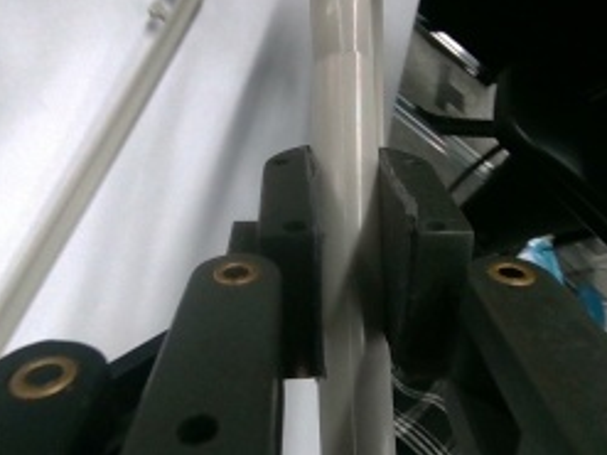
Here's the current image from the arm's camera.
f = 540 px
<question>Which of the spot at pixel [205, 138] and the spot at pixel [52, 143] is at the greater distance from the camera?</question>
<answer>the spot at pixel [205, 138]</answer>
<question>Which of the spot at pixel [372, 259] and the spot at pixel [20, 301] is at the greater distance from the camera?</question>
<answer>the spot at pixel [20, 301]</answer>
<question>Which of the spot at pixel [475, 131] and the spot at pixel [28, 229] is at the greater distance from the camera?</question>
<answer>the spot at pixel [475, 131]</answer>
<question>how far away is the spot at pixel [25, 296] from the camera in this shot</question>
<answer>21.5 centimeters</answer>
